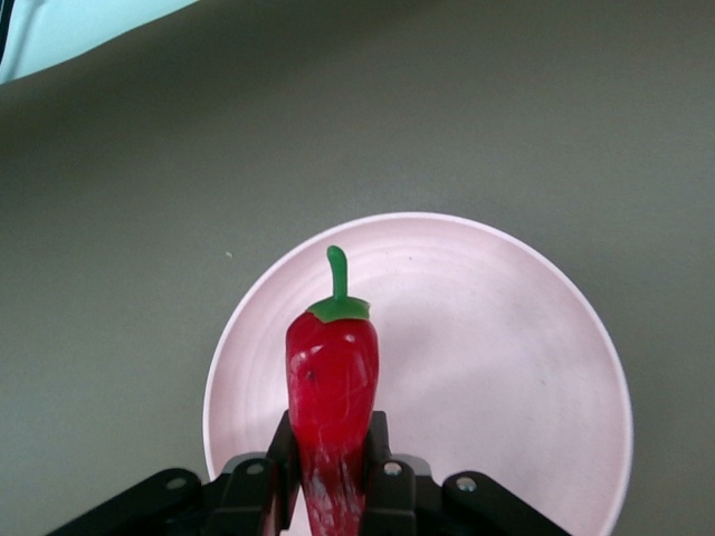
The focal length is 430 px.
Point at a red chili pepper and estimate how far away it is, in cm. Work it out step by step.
Pixel: (331, 341)
Opposite edges: (288, 390), (374, 390)
Span in the image = 374 - 288 = 86 px
Physical span ≈ 2.5 cm
Depth = focal length * physical span / span in the image = 430 * 2.5 / 86 = 12.5 cm
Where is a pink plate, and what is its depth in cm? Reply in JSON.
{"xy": [503, 382], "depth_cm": 21.9}
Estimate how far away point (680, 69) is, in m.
0.228
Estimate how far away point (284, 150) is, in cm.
24.1
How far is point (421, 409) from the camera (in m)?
0.221
